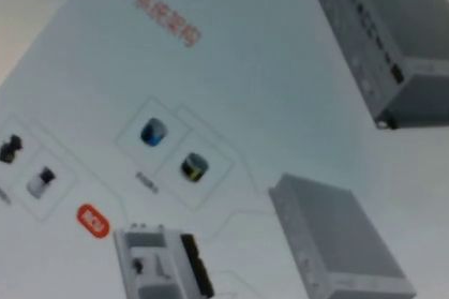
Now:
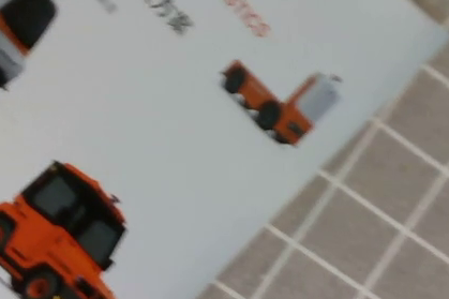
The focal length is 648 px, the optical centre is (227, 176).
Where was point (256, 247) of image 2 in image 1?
out of view
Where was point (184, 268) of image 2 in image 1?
out of view
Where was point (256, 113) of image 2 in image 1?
out of view
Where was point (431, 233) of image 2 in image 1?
out of view
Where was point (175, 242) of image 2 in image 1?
out of view
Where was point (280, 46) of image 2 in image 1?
out of view
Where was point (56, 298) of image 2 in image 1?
out of view
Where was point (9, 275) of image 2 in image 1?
out of view
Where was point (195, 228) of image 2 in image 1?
out of view
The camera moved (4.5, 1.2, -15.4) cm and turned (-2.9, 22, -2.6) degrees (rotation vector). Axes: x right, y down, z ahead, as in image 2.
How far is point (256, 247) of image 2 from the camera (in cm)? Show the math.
Same point in image 1: out of view, so can't triangulate
Depth by eye ≈ 34.9 cm
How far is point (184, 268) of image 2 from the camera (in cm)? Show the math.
Same point in image 1: out of view, so can't triangulate
Depth by eye ≈ 34.1 cm
